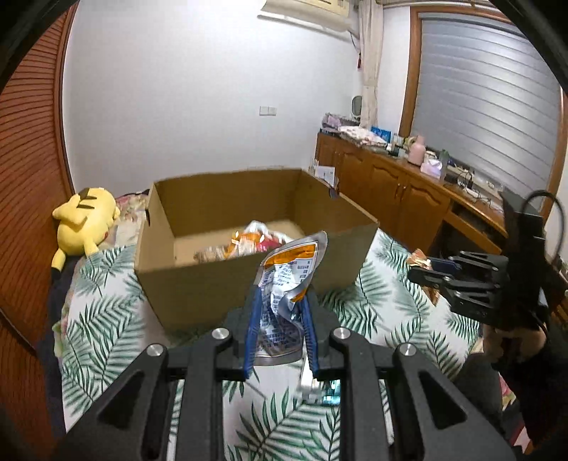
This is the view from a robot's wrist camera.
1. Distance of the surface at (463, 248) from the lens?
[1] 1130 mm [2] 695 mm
[1]
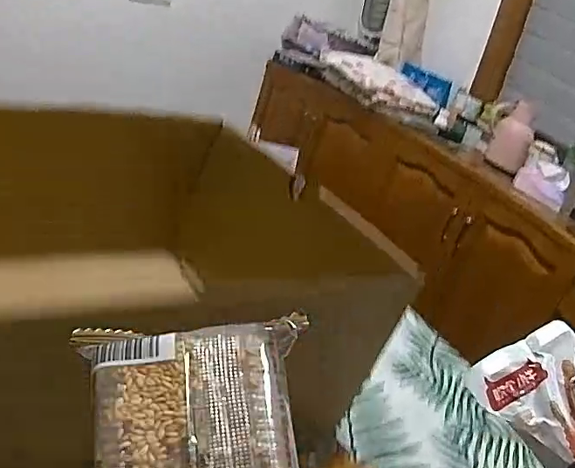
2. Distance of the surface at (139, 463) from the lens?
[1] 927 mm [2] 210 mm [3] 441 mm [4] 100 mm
[4]
